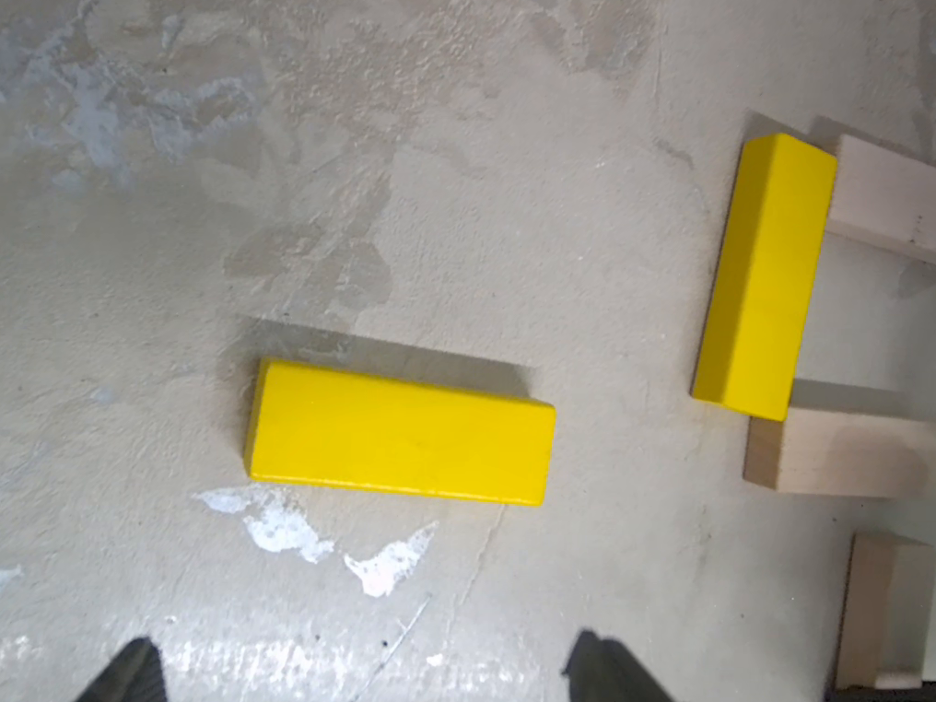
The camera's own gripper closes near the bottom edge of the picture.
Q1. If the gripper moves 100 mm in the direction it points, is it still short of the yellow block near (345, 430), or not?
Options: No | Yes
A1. No

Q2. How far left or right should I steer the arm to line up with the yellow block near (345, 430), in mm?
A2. Left by 12 mm.

